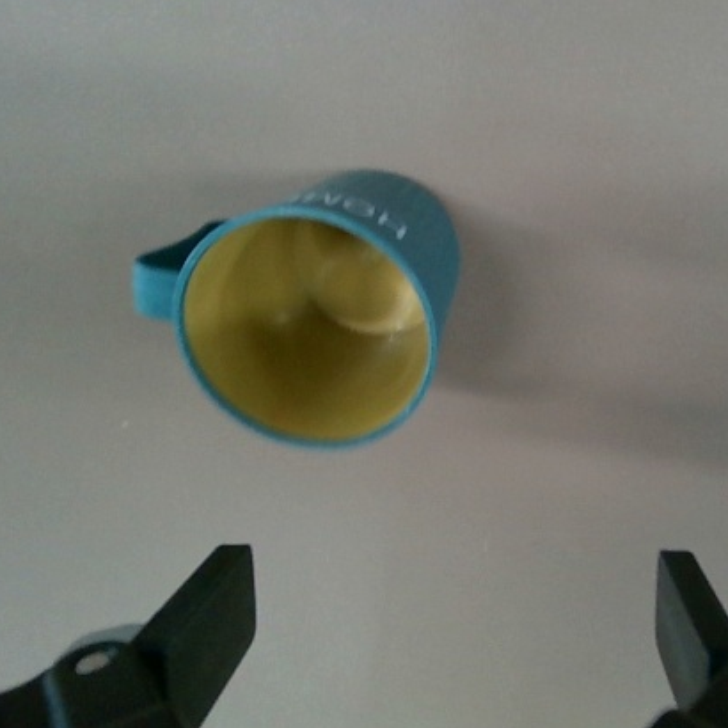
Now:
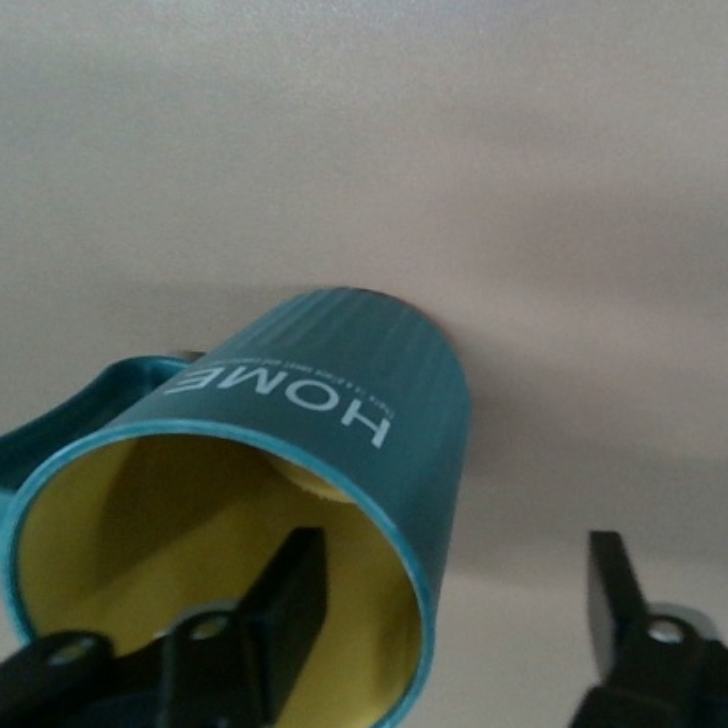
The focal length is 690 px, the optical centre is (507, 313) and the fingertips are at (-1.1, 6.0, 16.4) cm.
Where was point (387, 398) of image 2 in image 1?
[404, 220]
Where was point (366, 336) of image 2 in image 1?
[388, 191]
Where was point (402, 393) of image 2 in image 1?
[414, 220]
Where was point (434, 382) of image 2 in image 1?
[434, 223]
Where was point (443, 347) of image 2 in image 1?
[439, 207]
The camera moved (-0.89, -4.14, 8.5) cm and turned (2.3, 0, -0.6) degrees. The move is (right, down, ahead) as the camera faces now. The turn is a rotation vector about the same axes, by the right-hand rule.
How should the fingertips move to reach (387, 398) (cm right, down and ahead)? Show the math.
In image 1: (404, 220)
Lens distortion: small
Without the rotation = (404, 220) rotated by (-2.3, 0, 0.6) degrees = (405, 247)
Disparity in y = 247 - 398 = -151 px
Pixels from centre = 247 - 313 = -66 px
Depth = (focal length * move down - pixels from centre * move ahead) / disparity = (690 * (-4.14) - (-66) * 8.5) / (-151) = (-2856.6 - (-561)) / (-151) = -2295.6 / (-151) = 15.2 cm
Right of the camera = (x - centre x) * depth / focal length = (387 - 507) * 15.2 / 690 = -2.6 cm
Down from the camera = (y - centre y) * depth / focal length = (398 - 313) * 15.2 / 690 = 1.9 cm
From the fingertips = (right, down, depth) - fingertips = (-2.6, 1.9, 15.2) - (-1.1, 6.0, 16.4) = (-1.5, -4.1, -1.2) cm
If I closed now, would that point be between the fingertips? no
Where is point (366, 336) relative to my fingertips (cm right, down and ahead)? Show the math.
In image 1: (388, 191)
Lens distortion: small
Without the rotation = (388, 191) rotated by (-2.3, 0, 0.6) degrees = (390, 218)
Disparity in y = 218 - 336 = -118 px
Pixels from centre = 218 - 313 = -95 px
Depth = (focal length * move down - pixels from centre * move ahead) / disparity = (690 * (-4.14) - (-95) * 8.5) / (-118) = (-2856.6 - (-807.5)) / (-118) = -2049.1 / (-118) = 17.4 cm
Right of the camera = (x - centre x) * depth / focal length = (366 - 507) * 17.4 / 690 = -3.6 cm
Down from the camera = (y - centre y) * depth / focal length = (336 - 313) * 17.4 / 690 = 0.6 cm
From the fingertips = (right, down, depth) - fingertips = (-3.6, 0.6, 17.4) - (-1.1, 6.0, 16.4) = (-2.5, -5.4, 1.0) cm
If I closed now, would that point be between the fingertips? no
